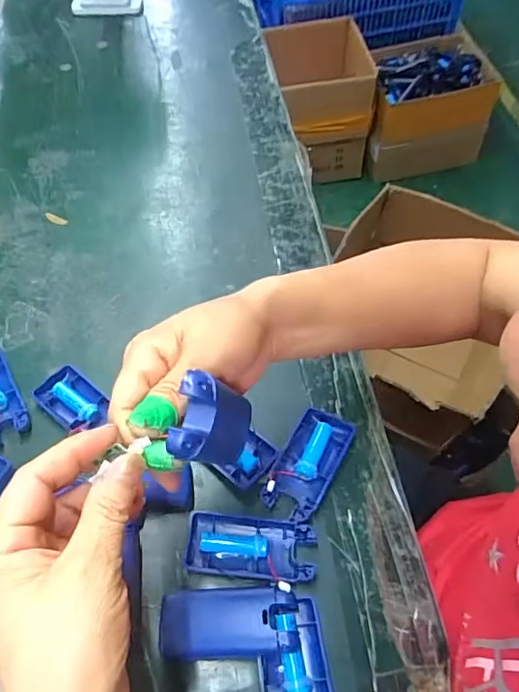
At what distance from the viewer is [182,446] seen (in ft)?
0.743

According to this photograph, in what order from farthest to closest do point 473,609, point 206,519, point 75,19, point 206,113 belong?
point 75,19 → point 206,113 → point 206,519 → point 473,609

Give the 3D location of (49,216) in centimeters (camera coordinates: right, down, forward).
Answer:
(-24.3, -14.2, 58.2)

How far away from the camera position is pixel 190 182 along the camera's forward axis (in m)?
0.614

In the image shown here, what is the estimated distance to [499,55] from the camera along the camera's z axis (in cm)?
168.0

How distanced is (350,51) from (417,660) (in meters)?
1.631

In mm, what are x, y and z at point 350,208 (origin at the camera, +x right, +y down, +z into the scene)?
(256, -386, 1574)

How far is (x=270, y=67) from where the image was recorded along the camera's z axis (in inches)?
29.44

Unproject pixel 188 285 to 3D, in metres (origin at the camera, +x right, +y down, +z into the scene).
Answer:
(-0.075, -0.056, 0.517)

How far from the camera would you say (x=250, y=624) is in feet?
1.048

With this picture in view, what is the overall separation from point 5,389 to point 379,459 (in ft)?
1.077

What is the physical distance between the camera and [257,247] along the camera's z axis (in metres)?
0.551

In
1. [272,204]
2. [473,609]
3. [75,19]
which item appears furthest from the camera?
[75,19]

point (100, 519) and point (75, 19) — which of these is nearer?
point (100, 519)

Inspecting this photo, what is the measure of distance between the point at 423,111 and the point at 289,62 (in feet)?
1.381

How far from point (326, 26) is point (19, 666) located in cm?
169.8

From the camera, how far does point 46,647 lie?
0.568ft

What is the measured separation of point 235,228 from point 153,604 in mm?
387

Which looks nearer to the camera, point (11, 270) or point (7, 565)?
point (7, 565)

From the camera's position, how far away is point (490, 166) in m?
1.572

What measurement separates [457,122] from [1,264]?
4.358ft

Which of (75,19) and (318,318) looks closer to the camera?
(318,318)

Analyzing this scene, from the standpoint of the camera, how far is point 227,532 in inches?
14.40
